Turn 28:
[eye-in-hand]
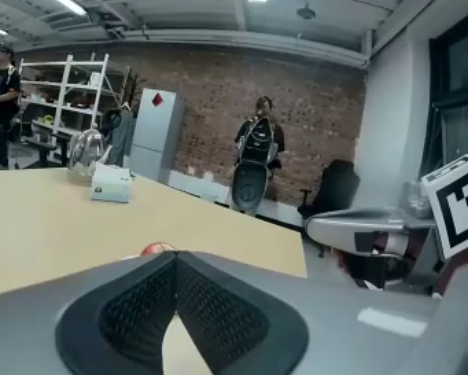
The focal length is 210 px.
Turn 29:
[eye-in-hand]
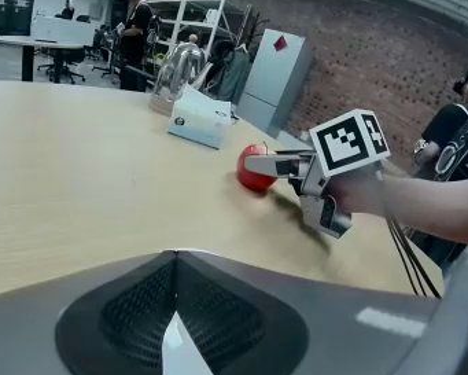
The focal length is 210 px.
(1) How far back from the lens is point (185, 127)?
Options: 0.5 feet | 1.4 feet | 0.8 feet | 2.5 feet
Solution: 1.4 feet
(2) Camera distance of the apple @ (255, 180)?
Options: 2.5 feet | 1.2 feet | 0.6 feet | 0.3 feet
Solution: 1.2 feet
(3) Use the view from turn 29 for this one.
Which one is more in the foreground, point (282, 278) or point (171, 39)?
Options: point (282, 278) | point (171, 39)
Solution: point (282, 278)
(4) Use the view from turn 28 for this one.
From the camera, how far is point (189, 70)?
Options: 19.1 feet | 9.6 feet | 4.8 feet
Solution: 9.6 feet
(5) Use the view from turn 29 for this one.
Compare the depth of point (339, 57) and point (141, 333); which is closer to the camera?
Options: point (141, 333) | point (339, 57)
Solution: point (141, 333)
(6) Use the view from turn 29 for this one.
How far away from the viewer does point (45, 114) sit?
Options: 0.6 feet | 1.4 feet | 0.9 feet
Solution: 0.9 feet
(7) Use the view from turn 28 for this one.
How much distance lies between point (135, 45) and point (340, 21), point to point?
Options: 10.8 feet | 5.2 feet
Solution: 10.8 feet
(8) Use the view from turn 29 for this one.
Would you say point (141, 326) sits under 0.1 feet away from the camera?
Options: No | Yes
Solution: No
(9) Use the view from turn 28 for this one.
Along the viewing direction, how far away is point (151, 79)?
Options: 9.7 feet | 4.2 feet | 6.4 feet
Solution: 9.7 feet
